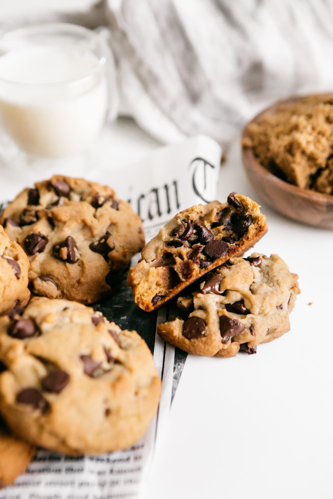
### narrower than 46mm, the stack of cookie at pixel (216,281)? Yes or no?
No.

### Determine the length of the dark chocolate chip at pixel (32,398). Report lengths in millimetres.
12mm.

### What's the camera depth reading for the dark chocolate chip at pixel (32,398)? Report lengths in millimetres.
274mm.

